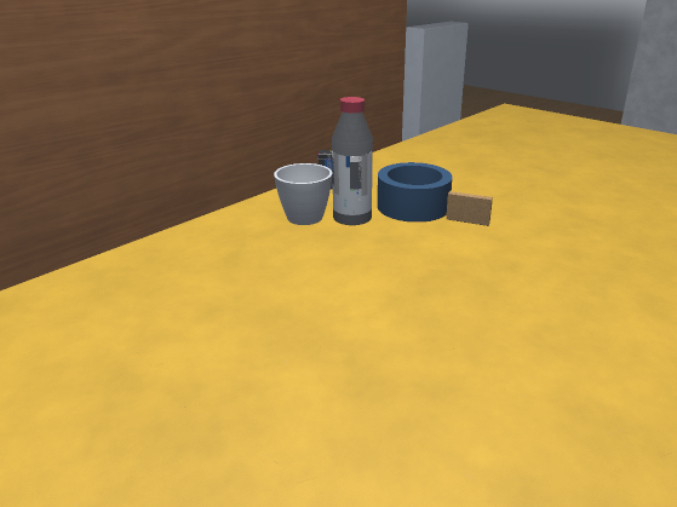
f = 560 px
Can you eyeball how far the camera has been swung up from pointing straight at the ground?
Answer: ~61°.
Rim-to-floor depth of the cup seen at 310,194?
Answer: ~6 cm.
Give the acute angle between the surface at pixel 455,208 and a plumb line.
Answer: ~0°.
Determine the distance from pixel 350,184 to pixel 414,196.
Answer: ~9 cm.
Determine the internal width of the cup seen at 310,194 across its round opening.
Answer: ~7 cm.
